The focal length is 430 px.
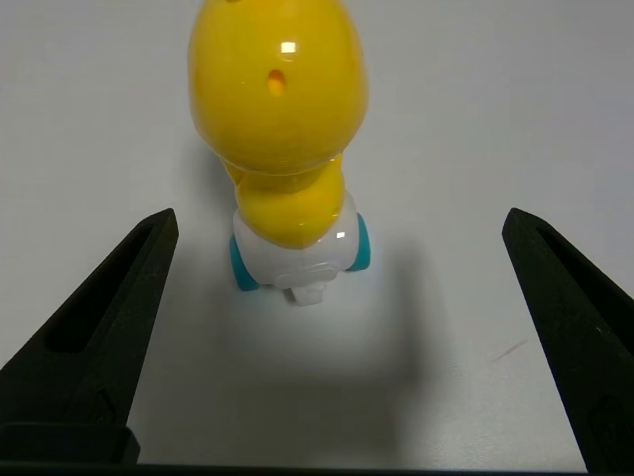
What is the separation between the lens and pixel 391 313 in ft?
0.609

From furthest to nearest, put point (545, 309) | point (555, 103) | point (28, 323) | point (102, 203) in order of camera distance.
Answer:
1. point (555, 103)
2. point (102, 203)
3. point (28, 323)
4. point (545, 309)

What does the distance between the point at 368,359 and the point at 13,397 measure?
0.444ft

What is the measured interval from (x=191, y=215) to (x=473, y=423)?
0.498 feet

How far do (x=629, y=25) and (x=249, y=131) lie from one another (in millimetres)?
273

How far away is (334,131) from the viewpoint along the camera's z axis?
110 millimetres

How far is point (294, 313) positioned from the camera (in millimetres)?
185

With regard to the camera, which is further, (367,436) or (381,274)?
(381,274)

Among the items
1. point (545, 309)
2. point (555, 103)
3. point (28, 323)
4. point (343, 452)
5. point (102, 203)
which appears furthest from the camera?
point (555, 103)

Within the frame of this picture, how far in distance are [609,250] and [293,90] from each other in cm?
17.4

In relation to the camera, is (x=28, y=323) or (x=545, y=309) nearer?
(x=545, y=309)

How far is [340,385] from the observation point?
0.567 feet

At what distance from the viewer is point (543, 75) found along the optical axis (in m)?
0.243

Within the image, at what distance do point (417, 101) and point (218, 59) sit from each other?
0.524 ft

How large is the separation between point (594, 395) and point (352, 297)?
115 millimetres

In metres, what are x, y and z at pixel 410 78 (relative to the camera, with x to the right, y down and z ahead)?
(0.052, -0.089, 0.242)

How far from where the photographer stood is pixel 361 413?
0.169 metres

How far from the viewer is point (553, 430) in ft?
0.545

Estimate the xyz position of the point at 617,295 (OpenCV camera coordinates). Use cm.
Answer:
(5.8, 1.1, 8.5)

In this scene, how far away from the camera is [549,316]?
9.6cm

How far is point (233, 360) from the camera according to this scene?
0.177m

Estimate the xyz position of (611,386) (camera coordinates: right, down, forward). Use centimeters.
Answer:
(5.1, 2.6, 7.5)

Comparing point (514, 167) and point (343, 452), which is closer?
point (343, 452)
